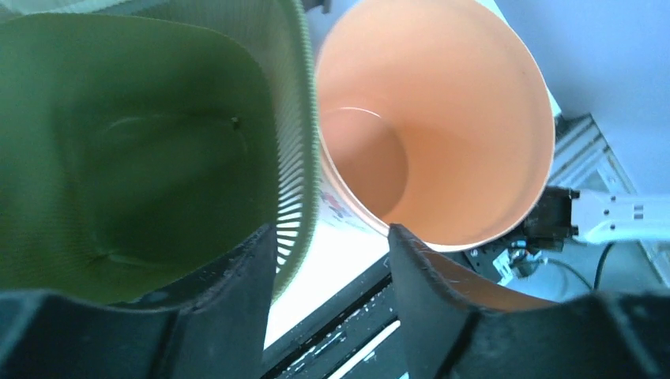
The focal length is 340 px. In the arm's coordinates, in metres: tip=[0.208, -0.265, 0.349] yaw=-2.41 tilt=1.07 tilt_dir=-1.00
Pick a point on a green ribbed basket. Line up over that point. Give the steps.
Green ribbed basket: at (75, 253)
Where the gripper would land: (310, 235)
Offset right in the image ≈ -0.211 m
Offset up in the image ≈ -0.012 m
Image right, in the arm's axes = (cos(yaw), sin(yaw)) = (cos(-2.41), sin(-2.41)) = (-0.744, -0.668)
Image up, in the arm's axes = (-sin(yaw), cos(yaw)) = (0.668, -0.744)
Move = offset right × image right + offset up × image up = -0.211 × (-0.744, -0.668) + (-0.012) × (0.668, -0.744) = (0.149, 0.150) m
New position = tip + move = (0.208, -0.265) + (0.149, 0.150) = (0.357, -0.115) m
Distance to move = √(0.149² + 0.150²) = 0.211 m
Lined up before the move (within 0.02 m)? 0.211 ≥ 0.02, so no
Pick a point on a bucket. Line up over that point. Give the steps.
Bucket: at (436, 108)
Where the gripper would land: (310, 235)
Offset right in the image ≈ 0.209 m
Offset up in the image ≈ 0.176 m
Image right, in the arm's axes = (cos(yaw), sin(yaw)) = (cos(-2.41), sin(-2.41)) = (-0.744, -0.668)
Image up, in the arm's axes = (-sin(yaw), cos(yaw)) = (0.668, -0.744)
Move = offset right × image right + offset up × image up = 0.209 × (-0.744, -0.668) + 0.176 × (0.668, -0.744) = (-0.038, -0.271) m
New position = tip + move = (0.208, -0.265) + (-0.038, -0.271) = (0.170, -0.536) m
Distance to move = √((-0.038)² + (-0.271)²) = 0.274 m
Lined up before the move (within 0.02 m)? 0.274 ≥ 0.02, so no
